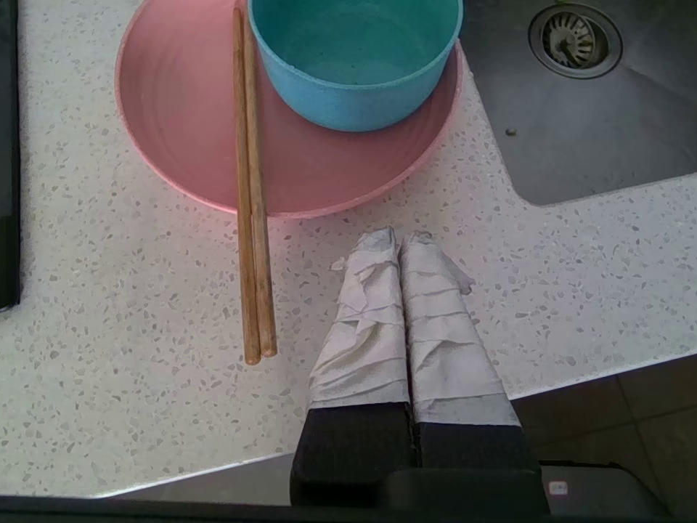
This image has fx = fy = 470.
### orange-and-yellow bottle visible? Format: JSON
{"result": false}

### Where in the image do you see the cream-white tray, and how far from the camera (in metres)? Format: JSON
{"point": null, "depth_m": null}

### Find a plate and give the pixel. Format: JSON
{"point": [200, 131]}

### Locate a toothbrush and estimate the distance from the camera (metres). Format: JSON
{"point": null, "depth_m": null}

